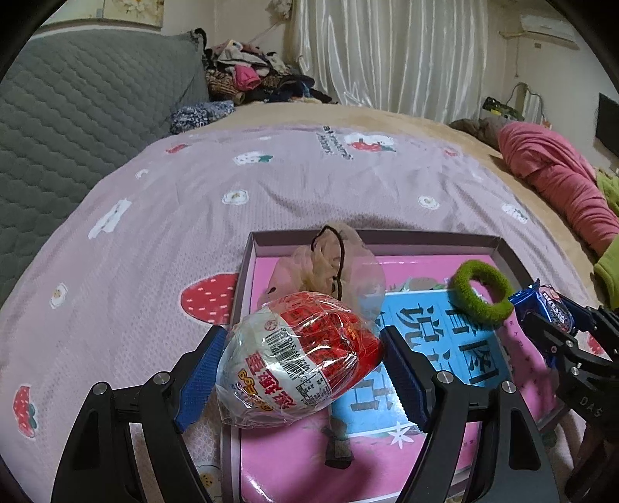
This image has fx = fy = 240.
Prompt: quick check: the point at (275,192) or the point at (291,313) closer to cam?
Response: The point at (291,313)

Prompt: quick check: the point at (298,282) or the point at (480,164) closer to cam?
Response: The point at (298,282)

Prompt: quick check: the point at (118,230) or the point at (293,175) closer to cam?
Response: The point at (118,230)

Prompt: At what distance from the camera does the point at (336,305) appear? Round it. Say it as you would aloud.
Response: Ten centimetres

